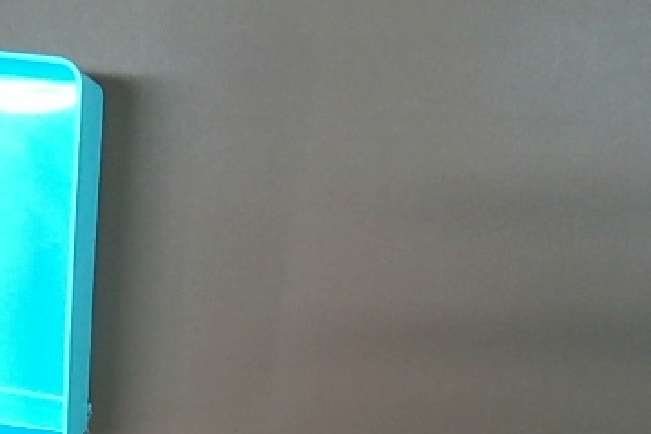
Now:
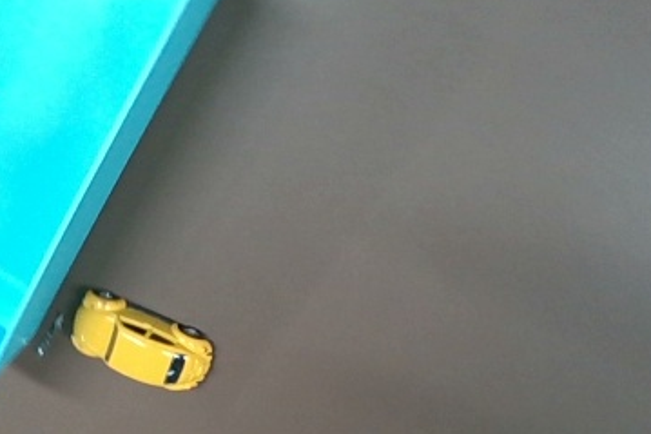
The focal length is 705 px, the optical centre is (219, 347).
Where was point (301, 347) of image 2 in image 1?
[297, 336]
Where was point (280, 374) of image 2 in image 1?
[292, 366]
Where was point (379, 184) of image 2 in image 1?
[292, 180]
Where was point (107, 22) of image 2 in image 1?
[32, 162]
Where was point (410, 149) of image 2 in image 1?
[302, 143]
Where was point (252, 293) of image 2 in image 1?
[238, 311]
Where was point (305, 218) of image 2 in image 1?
[249, 234]
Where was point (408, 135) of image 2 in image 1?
[295, 133]
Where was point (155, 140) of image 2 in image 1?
[107, 231]
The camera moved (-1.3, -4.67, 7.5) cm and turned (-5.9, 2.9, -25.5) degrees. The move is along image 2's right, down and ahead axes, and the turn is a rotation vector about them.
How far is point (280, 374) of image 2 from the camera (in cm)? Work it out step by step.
In image 1: (292, 366)
Lens distortion: small
Without the rotation = (292, 366) rotated by (5.9, -2.9, 25.5) degrees = (258, 317)
Shift in y = 317 - 374 = -57 px
Pixels from centre = 317 - 347 = -30 px
Depth = (focal length * move down - pixels from centre * move ahead) / shift = (705 * (-4.67) - (-30) * 7.5) / (-57) = (-3292.35 - (-225)) / (-57) = -3067.35 / (-57) = 53.8 cm
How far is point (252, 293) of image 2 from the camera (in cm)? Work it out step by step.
In image 1: (238, 311)
Lens distortion: small
Without the rotation = (238, 311) rotated by (5.9, -2.9, 25.5) degrees = (233, 244)
Shift in y = 244 - 293 = -49 px
Pixels from centre = 244 - 347 = -103 px
Depth = (focal length * move down - pixels from centre * move ahead) / shift = (705 * (-4.67) - (-103) * 7.5) / (-49) = (-3292.35 - (-772.5)) / (-49) = -2519.85 / (-49) = 51.4 cm
